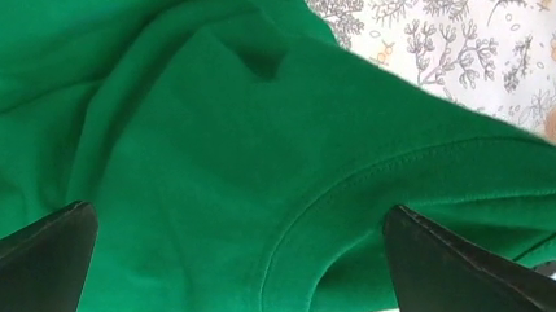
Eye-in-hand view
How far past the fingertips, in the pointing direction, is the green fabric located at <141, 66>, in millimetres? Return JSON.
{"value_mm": 113}
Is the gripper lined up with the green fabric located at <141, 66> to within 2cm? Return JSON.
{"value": false}
